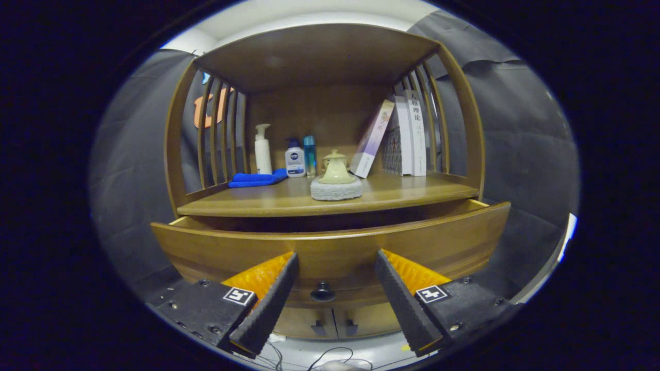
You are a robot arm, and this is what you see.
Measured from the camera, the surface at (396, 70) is 356 mm away.
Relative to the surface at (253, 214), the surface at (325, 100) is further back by 300 mm.
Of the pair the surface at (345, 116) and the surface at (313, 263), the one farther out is the surface at (345, 116).
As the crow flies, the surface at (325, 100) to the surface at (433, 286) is 615 mm.
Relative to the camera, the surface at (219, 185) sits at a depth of 356 mm.
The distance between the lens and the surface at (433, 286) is 65 mm.
